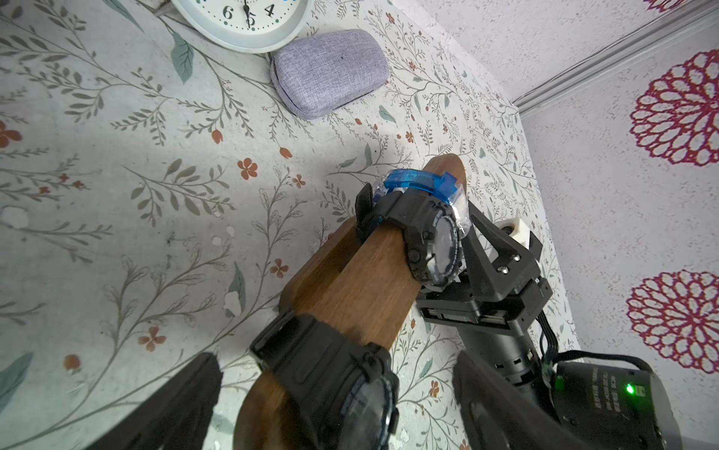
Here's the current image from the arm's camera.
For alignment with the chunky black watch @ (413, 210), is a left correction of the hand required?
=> nope
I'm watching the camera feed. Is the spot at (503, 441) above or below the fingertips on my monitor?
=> below
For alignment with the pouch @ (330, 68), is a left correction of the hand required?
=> yep
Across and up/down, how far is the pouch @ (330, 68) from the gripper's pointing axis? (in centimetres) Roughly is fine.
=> left by 1 cm, up by 10 cm
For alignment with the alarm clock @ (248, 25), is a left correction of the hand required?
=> yep
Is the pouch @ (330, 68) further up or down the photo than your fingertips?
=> up
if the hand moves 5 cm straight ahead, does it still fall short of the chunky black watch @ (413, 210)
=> yep
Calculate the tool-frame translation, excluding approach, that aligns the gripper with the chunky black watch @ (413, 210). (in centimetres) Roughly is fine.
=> right by 4 cm, up by 3 cm
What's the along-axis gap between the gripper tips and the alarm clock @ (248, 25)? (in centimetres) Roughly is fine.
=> about 17 cm
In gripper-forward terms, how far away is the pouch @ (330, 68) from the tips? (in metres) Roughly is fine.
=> about 0.20 m
